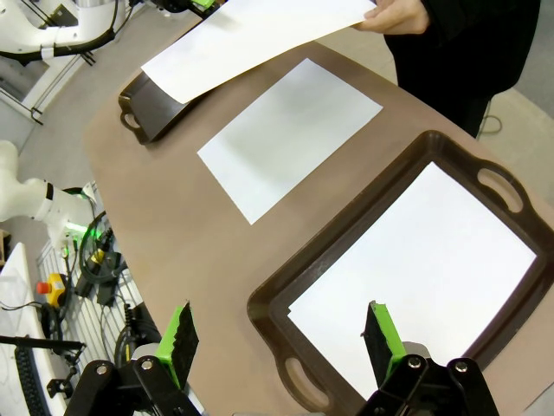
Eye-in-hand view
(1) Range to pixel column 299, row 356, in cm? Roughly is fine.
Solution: Approximately 40 centimetres
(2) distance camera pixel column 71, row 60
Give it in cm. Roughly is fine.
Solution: Approximately 315 centimetres
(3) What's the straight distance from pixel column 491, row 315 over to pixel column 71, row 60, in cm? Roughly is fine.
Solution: Approximately 472 centimetres
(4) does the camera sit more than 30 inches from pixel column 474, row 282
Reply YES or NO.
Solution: NO
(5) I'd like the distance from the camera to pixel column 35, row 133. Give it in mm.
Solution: Approximately 3199 millimetres
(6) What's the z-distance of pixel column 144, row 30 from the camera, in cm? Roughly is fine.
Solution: Approximately 287 centimetres
